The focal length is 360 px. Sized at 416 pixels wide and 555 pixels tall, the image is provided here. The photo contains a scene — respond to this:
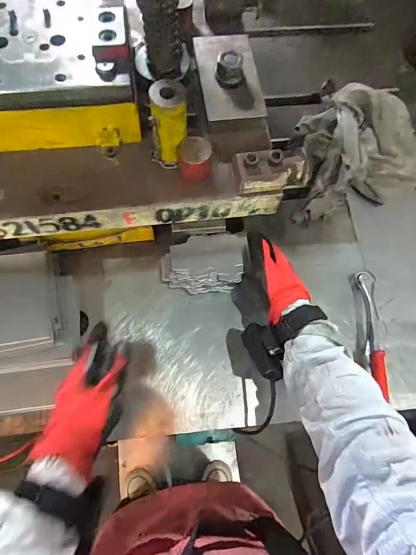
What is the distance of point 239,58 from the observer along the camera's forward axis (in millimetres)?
476

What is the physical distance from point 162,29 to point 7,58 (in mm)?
180

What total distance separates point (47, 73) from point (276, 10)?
588mm

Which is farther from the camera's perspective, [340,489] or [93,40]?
[93,40]

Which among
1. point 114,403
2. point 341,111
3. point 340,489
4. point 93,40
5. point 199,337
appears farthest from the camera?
point 341,111

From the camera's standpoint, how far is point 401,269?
56.5cm

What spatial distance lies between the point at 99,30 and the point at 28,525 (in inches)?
19.67

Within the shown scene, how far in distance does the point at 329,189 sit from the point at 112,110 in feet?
1.24

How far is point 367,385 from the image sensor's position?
35.9 cm

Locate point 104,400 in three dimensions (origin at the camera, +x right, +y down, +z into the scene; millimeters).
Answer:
(-102, 122, 354)

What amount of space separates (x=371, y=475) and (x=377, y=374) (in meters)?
0.19

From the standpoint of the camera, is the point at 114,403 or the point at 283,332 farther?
the point at 283,332

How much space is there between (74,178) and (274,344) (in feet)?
1.07

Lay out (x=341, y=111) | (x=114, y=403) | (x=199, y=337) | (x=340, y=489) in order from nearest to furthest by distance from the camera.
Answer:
(x=340, y=489) < (x=114, y=403) < (x=199, y=337) < (x=341, y=111)

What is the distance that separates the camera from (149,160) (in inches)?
18.41

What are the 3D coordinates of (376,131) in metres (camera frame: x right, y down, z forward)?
(0.293, -0.255, 0.624)

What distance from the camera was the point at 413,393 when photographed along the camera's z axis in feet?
1.68

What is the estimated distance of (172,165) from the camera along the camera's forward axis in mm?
468

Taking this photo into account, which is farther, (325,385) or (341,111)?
(341,111)

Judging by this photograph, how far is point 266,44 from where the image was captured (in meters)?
0.72

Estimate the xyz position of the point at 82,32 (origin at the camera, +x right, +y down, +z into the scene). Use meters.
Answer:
(-0.145, -0.284, 0.417)

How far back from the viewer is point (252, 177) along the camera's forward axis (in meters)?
0.43

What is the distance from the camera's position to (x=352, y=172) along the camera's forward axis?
1.873 feet
